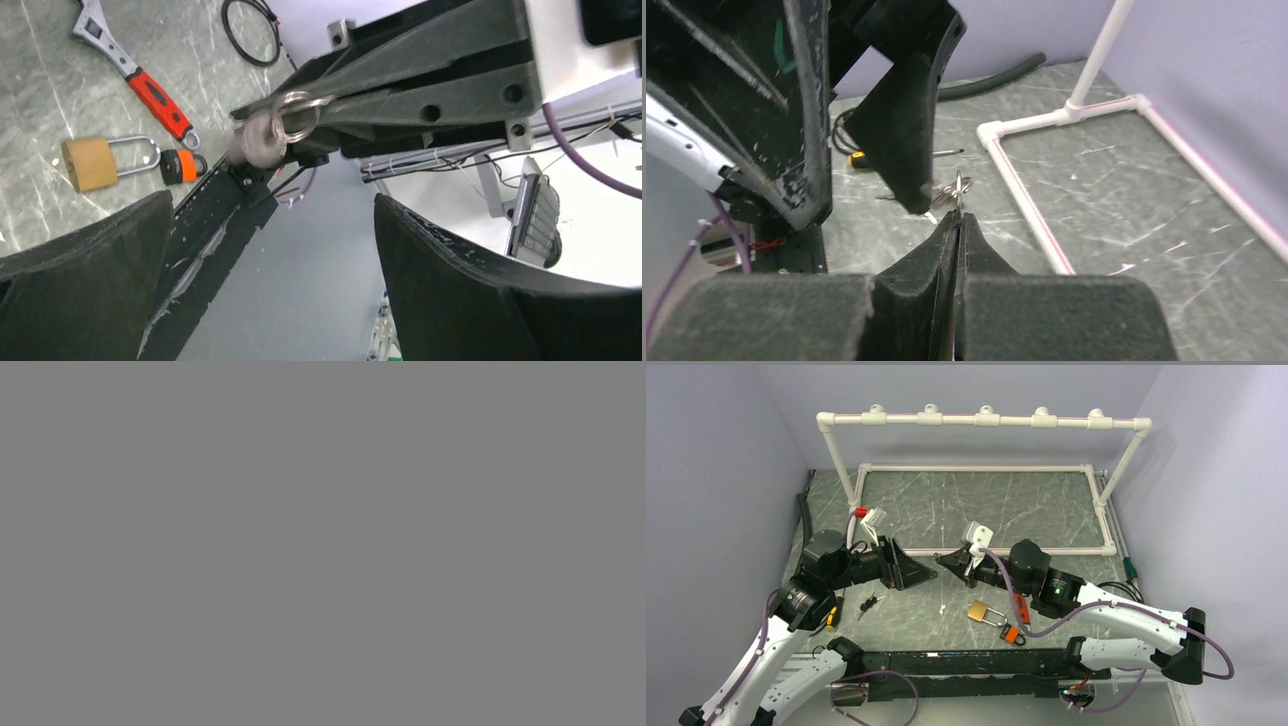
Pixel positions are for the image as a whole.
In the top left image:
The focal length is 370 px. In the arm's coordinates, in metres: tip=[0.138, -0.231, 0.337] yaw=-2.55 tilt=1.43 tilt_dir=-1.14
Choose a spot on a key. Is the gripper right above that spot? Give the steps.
Key: at (261, 142)
Spot straight below the gripper: (15, 277)
Offset right in the image ≈ -0.010 m, after correcting for the viewing angle (in raw pixels, the point is right of the landing spot)
Offset up in the image ≈ 0.020 m
Image right, in the arm's axes = (cos(yaw), sin(yaw)) = (cos(-2.55), sin(-2.55)) = (-0.830, -0.558)
Image up, in the arm's axes = (-sin(yaw), cos(yaw)) = (0.558, -0.830)
Move = offset right * image right + offset up * image up = -0.010 * (-0.830, -0.558) + 0.020 * (0.558, -0.830) = (0.019, -0.011) m
Goal = tip + move = (0.138, -0.231) + (0.019, -0.011) = (0.157, -0.242) m
Length of the move = sqrt(0.019^2 + (-0.011)^2) = 0.022 m
Lined up (within 0.02 m)? 0.022 >= 0.02, so no
